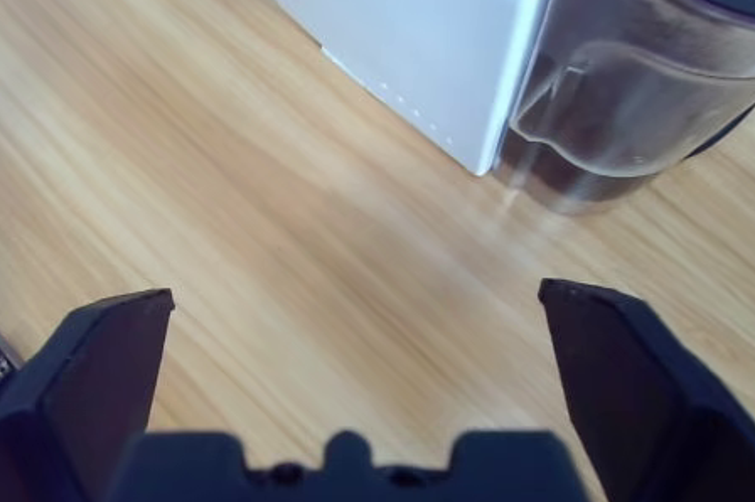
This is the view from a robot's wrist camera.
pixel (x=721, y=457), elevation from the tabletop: 19.9 cm
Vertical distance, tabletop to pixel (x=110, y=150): 0.0 cm
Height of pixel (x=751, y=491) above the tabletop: 20.4 cm
